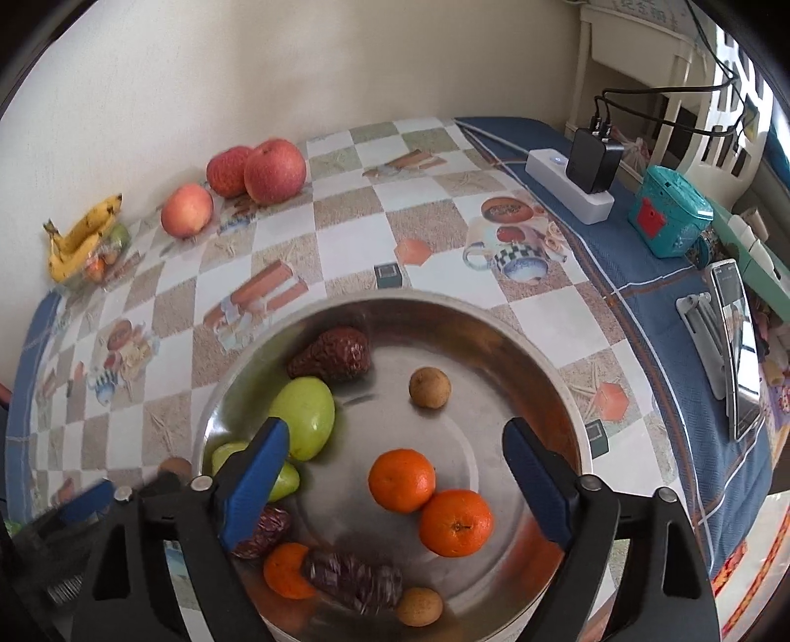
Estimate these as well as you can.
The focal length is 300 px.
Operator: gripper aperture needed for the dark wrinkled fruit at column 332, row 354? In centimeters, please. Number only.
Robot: 3.3
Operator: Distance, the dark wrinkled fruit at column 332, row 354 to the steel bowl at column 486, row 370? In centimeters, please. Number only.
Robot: 9.3
